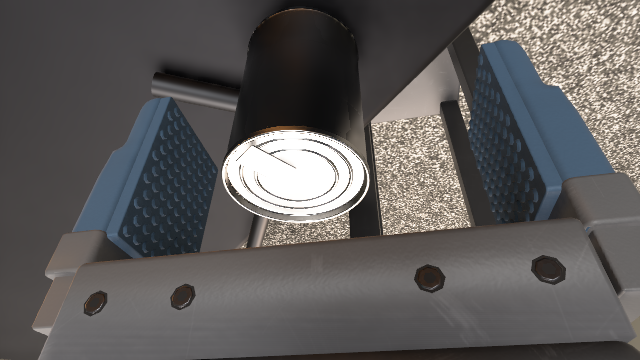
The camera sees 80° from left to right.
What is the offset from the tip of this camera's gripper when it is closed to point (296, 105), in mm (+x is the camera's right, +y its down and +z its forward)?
(-13, -10, 33)

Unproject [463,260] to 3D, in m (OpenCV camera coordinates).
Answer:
(0.023, 0.013, 0.062)

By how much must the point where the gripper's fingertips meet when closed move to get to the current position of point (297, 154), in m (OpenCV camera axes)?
(-0.012, 0.010, 0.039)

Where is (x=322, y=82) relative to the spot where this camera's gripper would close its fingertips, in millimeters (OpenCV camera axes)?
(-1, -24, 46)

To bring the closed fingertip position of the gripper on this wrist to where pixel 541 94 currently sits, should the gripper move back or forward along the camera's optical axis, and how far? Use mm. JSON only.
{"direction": "back", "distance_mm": 40}

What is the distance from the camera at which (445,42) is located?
0.232 metres

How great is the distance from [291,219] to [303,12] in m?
0.114

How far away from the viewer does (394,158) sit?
139.3cm

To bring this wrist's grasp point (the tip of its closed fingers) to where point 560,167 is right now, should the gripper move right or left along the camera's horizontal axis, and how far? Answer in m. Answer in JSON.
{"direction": "right", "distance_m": 0.046}

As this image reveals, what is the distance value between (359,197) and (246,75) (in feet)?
0.282

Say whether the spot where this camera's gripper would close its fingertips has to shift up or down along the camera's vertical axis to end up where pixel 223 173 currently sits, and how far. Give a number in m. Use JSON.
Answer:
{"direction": "down", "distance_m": 0.018}

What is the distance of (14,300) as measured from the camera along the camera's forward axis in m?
0.569

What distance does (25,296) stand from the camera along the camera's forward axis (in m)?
0.556

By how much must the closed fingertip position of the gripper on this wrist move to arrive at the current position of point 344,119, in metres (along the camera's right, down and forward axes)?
(0.008, -0.005, 0.039)

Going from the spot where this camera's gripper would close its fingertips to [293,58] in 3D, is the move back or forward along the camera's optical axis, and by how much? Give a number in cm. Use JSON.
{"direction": "forward", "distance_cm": 5.4}

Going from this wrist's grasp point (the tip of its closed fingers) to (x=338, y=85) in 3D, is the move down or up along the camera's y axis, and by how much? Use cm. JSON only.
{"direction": "up", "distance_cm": 2.4}

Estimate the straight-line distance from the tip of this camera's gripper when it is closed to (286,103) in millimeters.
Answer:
40

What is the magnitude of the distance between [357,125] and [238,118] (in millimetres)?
55

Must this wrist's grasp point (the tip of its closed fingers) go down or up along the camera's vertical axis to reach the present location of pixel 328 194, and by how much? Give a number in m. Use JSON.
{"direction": "down", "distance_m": 0.029}

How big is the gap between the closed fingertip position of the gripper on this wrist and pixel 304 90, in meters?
0.045
